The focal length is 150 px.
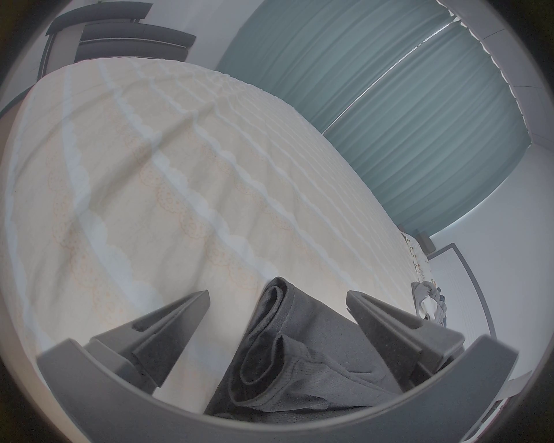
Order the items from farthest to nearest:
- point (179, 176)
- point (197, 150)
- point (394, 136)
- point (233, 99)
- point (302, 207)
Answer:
1. point (394, 136)
2. point (233, 99)
3. point (302, 207)
4. point (197, 150)
5. point (179, 176)

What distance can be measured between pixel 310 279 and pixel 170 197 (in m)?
0.154

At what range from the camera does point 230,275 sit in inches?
4.14

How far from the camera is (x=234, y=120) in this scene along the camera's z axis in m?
0.240

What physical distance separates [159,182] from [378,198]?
1793 mm

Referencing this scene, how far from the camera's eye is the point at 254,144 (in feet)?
0.761

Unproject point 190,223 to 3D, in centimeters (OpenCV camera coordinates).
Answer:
(-6.6, 0.1, 10.6)

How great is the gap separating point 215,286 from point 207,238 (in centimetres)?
3.7

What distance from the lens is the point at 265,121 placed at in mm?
346

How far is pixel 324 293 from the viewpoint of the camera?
0.154 m

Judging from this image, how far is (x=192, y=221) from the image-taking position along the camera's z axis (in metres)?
0.108

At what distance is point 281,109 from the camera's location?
62.3 cm

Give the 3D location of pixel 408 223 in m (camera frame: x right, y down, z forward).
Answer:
(1.547, 0.020, 1.400)

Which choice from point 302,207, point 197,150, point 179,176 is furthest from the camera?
point 302,207

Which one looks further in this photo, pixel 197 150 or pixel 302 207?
pixel 302 207

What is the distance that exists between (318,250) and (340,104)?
1574mm

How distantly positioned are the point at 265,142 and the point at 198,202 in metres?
0.206

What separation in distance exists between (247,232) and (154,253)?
0.255 ft

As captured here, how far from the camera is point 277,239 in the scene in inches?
6.09

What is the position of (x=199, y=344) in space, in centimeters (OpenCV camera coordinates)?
(-4.6, 7.3, 6.7)

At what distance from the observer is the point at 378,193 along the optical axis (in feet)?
4.565

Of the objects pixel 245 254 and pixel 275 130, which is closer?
pixel 245 254
